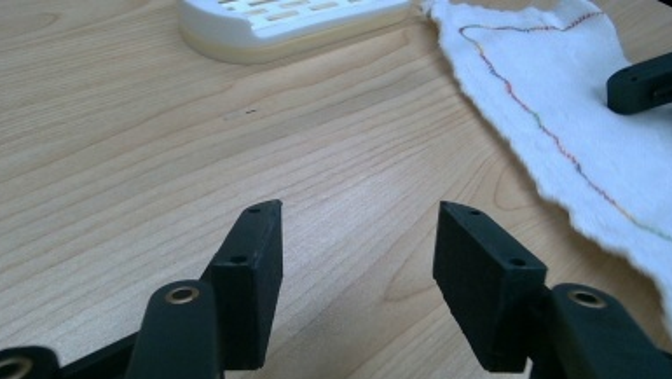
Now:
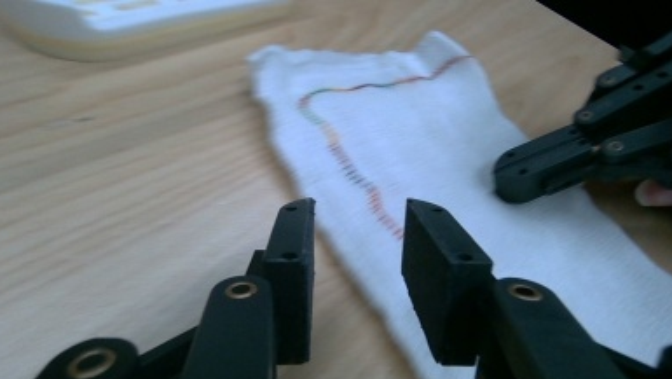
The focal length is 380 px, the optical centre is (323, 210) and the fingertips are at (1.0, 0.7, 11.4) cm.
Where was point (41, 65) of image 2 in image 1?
[212, 68]
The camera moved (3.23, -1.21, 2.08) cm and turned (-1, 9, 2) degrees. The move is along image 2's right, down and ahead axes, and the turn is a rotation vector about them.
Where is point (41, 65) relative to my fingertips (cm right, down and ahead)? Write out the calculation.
In image 1: (212, 68)
Lens distortion: small
Without the rotation = (212, 68) rotated by (1, -9, -2) degrees = (137, 56)
Shift in x = 137 - 41 = 96 px
Pixels from centre = 137 - 323 = -186 px
Depth = (focal length * move right - pixels from centre * move ahead) / shift = (380 * 3.23 - (-186) * 2.08) / 96 = (1227.4 - (-386.88)) / 96 = 1614.28 / 96 = 16.8 cm
Right of the camera ≈ -12.6 cm
Down from the camera ≈ -6.5 cm
From the fingertips = (right, down, depth) - fingertips = (-12.6, -6.5, 16.8) - (1.0, 0.7, 11.4) = (-13.6, -7.2, 5.4) cm
Between the fingers? no
